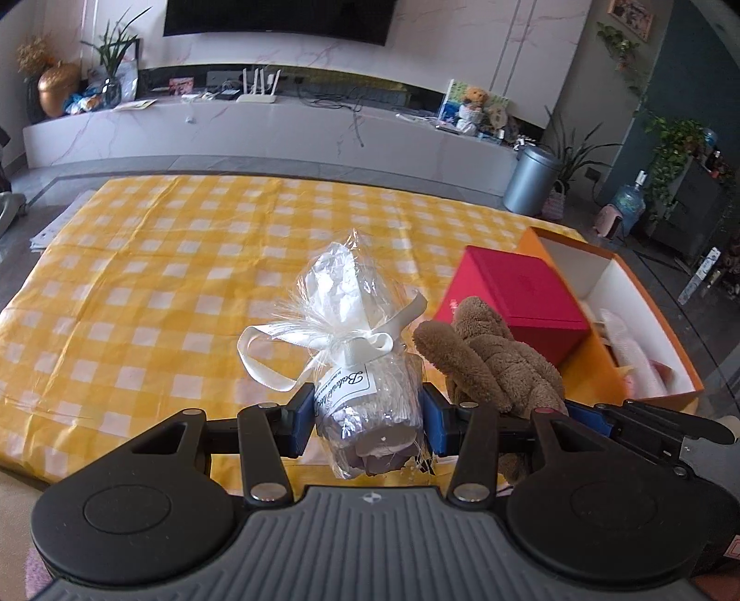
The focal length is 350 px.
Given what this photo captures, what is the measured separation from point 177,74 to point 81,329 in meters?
1.834

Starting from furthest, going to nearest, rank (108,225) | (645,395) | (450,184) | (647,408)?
(450,184)
(108,225)
(645,395)
(647,408)

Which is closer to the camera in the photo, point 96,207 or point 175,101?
point 96,207

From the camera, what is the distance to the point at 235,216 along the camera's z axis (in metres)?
0.499

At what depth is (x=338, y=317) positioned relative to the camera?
15.1 centimetres

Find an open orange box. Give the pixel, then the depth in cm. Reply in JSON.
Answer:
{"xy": [645, 299], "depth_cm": 41.1}

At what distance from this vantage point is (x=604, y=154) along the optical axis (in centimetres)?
196.4

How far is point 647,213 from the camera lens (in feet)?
6.909

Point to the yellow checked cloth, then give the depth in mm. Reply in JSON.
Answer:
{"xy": [161, 287], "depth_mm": 365}

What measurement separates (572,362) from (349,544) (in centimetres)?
35.7

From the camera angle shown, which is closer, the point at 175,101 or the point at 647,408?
the point at 647,408

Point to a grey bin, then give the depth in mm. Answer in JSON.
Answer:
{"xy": [532, 185], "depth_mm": 1668}

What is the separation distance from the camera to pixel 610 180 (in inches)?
82.45

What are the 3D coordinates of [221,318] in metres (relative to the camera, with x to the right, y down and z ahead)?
(-0.162, 0.018, 0.354)

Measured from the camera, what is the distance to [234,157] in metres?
1.573

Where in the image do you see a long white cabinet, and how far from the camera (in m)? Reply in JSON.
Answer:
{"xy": [277, 134], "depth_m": 1.526}

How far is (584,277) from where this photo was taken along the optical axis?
0.511 m

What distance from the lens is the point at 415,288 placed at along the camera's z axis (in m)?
0.462

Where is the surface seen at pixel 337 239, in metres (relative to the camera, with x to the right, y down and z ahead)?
(-0.048, -0.090, 0.506)

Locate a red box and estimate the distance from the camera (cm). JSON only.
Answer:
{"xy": [518, 300], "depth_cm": 30.2}

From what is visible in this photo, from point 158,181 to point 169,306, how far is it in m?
0.353

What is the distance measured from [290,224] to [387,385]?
1.416ft
